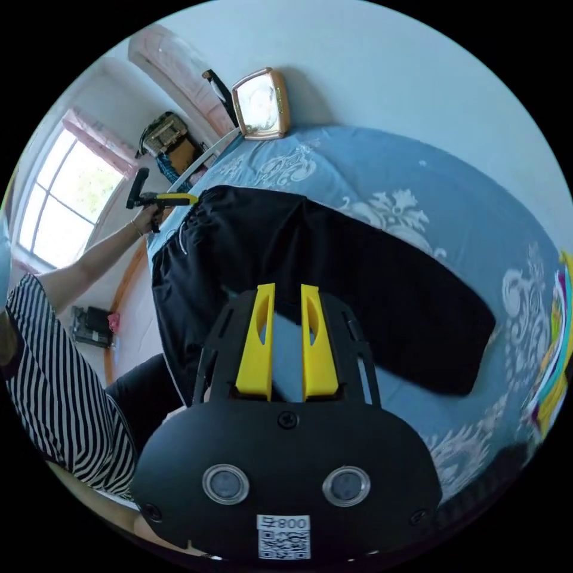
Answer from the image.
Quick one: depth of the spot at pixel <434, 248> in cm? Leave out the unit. 20.0
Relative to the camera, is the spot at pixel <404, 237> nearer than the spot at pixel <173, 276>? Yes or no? yes
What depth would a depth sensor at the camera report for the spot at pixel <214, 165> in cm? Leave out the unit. 67.1
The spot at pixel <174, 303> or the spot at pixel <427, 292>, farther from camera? spot at pixel <174, 303>
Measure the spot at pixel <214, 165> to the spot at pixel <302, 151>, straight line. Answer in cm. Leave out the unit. 54.6
